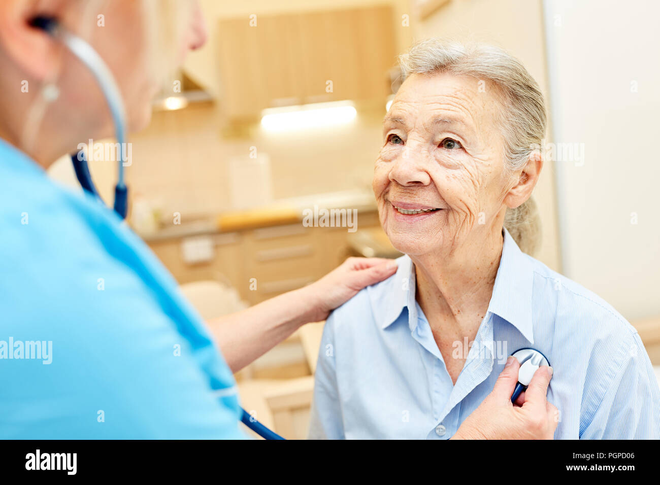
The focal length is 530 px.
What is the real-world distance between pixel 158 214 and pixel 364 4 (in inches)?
95.4

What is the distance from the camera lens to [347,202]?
4.16 meters

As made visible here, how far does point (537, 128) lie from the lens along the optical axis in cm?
100

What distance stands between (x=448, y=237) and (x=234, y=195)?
11.6 feet

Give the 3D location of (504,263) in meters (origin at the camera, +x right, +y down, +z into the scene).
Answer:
(0.32, 0.04, 0.98)

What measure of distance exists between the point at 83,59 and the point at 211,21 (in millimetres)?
4508

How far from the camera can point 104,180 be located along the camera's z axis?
226cm

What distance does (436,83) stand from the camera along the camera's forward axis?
0.96m

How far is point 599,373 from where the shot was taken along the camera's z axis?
0.87 meters

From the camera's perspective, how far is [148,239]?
12.1ft

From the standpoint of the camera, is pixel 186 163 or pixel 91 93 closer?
pixel 91 93

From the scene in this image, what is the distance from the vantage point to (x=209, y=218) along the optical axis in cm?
433

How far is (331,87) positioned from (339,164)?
751mm

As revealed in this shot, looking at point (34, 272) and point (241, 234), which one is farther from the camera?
point (241, 234)

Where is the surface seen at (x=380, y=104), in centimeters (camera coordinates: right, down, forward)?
(43, -117, 450)

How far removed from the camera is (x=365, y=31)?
421cm

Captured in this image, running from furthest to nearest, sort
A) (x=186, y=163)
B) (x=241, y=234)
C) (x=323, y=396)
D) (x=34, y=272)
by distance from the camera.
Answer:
(x=186, y=163)
(x=241, y=234)
(x=323, y=396)
(x=34, y=272)

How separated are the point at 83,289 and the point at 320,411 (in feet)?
2.87

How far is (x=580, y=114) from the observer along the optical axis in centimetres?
122

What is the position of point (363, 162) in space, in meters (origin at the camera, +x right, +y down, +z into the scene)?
(0.30, -0.71, 4.68)

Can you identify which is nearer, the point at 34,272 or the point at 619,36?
the point at 34,272

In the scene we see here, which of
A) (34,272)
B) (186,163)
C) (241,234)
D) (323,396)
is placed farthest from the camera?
(186,163)
